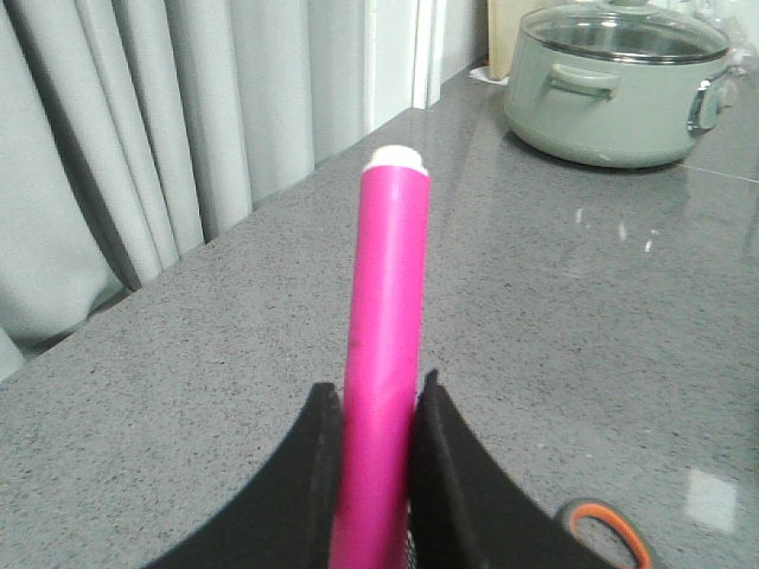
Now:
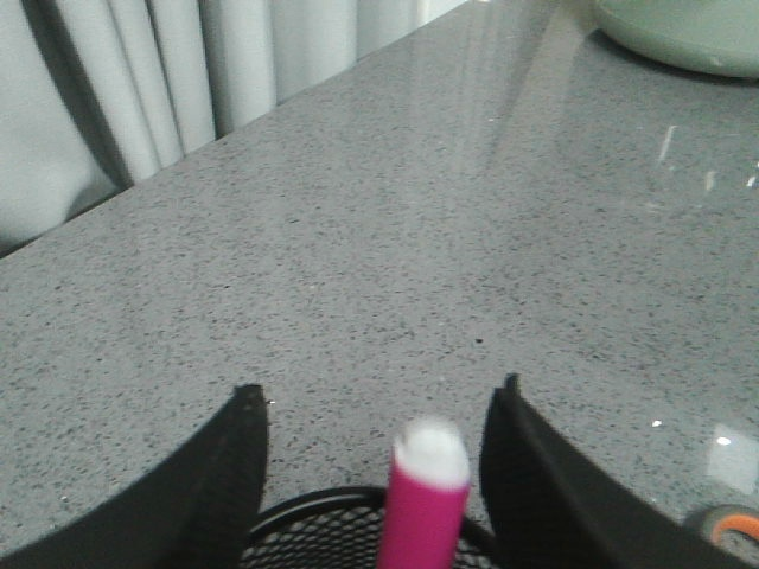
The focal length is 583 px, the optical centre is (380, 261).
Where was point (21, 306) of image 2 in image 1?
[65, 388]
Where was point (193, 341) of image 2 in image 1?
[200, 407]
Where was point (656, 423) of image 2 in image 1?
[540, 445]
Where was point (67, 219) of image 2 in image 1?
[86, 315]
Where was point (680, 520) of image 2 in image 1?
[553, 513]
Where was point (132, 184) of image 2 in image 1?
[140, 284]
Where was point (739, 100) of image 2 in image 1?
[621, 187]
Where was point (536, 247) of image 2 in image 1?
[459, 317]
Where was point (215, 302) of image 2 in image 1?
[214, 376]
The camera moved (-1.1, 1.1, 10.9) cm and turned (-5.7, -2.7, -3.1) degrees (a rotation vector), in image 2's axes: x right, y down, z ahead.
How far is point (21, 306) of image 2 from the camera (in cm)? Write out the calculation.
Match in image 1: (65, 388)
Lens distortion: small
Without the rotation = (65, 388) rotated by (5.7, 2.7, 3.1) degrees = (99, 310)
Parallax in x = 99 - 21 = 78 px
Pixels from centre = 99 - 380 = -281 px
Depth = (focal length * move right - pixels from centre * move ahead) / parallax = (583 * (-1.1) - (-281) * 10.9) / 78 = (-641.3 - (-3062.9)) / 78 = 2421.6 / 78 = 31.0 cm
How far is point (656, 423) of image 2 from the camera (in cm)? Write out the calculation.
Match in image 1: (540, 445)
Lens distortion: small
Without the rotation = (540, 445) rotated by (5.7, 2.7, 3.1) degrees = (557, 394)
Parallax in x = 557 - 656 = -99 px
Pixels from centre = 557 - 380 = 177 px
Depth = (focal length * move right - pixels from centre * move ahead) / parallax = (583 * (-1.1) - 177 * 10.9) / (-99) = (-641.3 - 1929.3) / (-99) = -2570.6 / (-99) = 26.0 cm
